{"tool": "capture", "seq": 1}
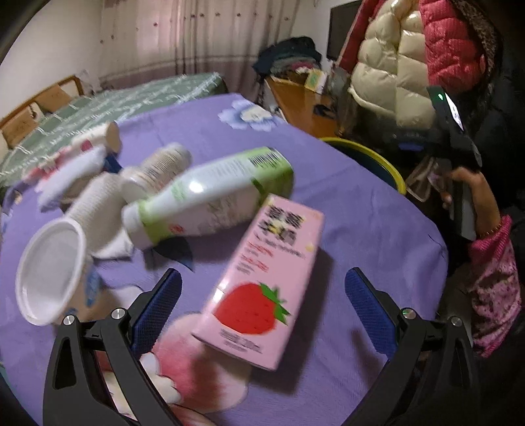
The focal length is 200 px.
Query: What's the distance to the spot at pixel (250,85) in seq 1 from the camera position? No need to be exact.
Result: 241 cm
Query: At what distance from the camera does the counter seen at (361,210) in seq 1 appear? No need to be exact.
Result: 22 cm
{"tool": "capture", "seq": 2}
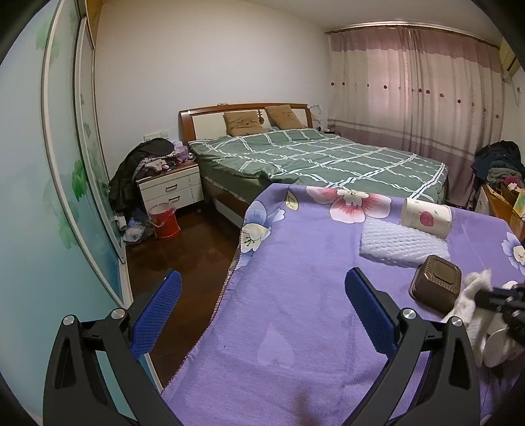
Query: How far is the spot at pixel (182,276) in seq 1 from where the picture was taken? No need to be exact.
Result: 15 cm
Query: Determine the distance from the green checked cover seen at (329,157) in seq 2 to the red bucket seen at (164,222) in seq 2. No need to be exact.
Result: 139 cm
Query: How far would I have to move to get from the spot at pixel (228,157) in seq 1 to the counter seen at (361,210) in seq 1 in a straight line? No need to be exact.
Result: 16 cm
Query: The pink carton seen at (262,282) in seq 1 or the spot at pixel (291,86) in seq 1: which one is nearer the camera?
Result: The pink carton seen at (262,282) in seq 1
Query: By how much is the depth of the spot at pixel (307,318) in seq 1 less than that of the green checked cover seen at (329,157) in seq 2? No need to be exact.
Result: 131 cm
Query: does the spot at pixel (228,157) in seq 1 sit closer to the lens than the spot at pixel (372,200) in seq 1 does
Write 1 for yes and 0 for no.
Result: 1
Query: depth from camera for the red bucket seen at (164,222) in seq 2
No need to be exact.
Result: 150 cm
